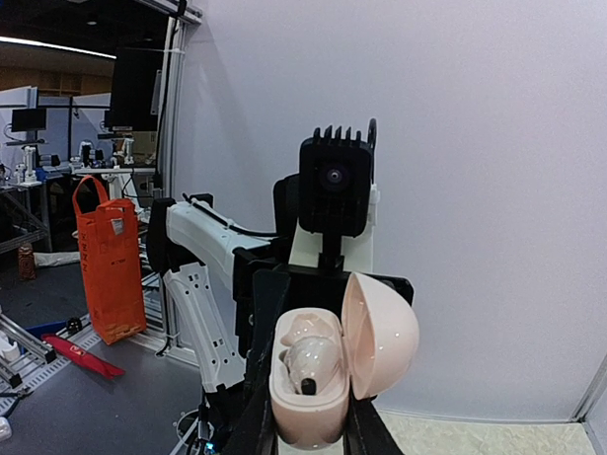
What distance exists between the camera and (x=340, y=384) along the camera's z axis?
3.05 inches

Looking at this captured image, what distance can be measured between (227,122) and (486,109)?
45.4cm

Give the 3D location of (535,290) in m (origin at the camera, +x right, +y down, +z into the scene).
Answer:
(0.434, 0.119, 0.520)

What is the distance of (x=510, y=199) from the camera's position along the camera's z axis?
499mm

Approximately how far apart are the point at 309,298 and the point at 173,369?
620 millimetres

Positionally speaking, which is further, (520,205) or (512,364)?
(512,364)

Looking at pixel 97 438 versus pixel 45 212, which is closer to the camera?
pixel 97 438

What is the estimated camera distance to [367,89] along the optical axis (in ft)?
1.69

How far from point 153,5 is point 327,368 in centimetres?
60.7

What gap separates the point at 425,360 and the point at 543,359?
266mm

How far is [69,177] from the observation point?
9.419 ft

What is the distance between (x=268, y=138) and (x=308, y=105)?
0.09 metres

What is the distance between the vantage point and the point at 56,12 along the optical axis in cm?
300.3

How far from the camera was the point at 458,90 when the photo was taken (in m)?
0.48

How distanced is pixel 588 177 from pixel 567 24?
278 mm

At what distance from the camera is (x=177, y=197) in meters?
0.65

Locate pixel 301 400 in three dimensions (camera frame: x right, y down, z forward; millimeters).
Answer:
(-1, 41, 73)

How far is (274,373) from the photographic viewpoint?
8.2 centimetres

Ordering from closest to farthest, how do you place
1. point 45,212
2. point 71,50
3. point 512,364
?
point 512,364 → point 45,212 → point 71,50

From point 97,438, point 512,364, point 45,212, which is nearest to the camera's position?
point 97,438

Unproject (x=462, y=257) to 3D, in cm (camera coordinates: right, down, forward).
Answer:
(27.8, 5.2, 54.4)

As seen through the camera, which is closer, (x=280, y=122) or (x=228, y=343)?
(x=228, y=343)

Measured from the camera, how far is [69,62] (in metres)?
3.86
